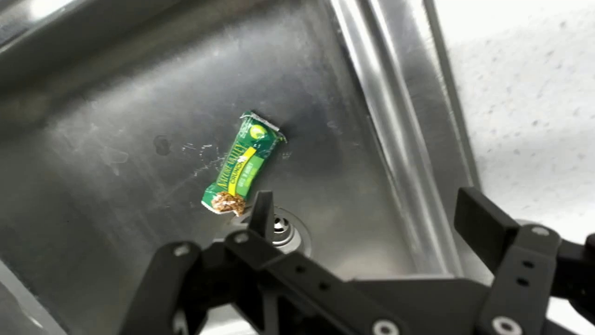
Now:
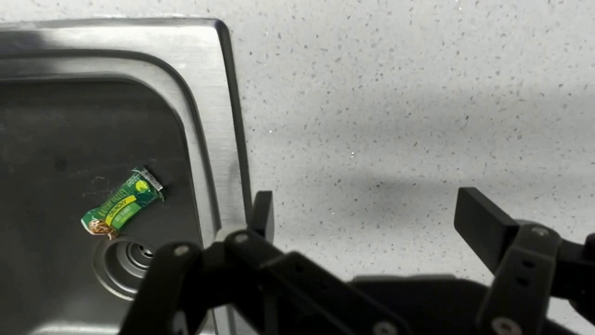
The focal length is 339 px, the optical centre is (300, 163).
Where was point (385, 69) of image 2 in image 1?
out of view
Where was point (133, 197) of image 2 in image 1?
[251, 149]
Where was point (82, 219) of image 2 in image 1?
[202, 202]
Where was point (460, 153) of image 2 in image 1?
out of view
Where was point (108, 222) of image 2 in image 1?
[231, 192]
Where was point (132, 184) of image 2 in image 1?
[246, 134]
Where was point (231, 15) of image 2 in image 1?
out of view
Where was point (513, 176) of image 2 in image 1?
out of view
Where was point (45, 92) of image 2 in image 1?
[123, 64]
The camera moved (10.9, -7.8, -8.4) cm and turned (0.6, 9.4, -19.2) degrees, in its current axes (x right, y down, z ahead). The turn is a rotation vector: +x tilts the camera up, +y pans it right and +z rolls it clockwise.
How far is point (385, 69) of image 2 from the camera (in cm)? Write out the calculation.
In image 1: out of view, so can't triangulate
Estimated depth ≈ 23.9 cm
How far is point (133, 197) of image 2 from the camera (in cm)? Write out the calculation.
In image 1: (251, 149)
Lens distortion: small
With the camera's turn undone = (251, 149) rotated by (-0.6, -9.4, 19.2) degrees = (201, 127)
Shift in y = 127 − 197 = -70 px
Pixels from centre = 127 − 163 = -36 px
Depth = (focal length × move down − pixels from centre × move ahead) ÷ shift = (339 × (-7.8) − (-36) × (-8.4)) ÷ (-70) = (-2644.2 − 302.4) ÷ (-70) = -2946.6 ÷ (-70) = 42.1 cm
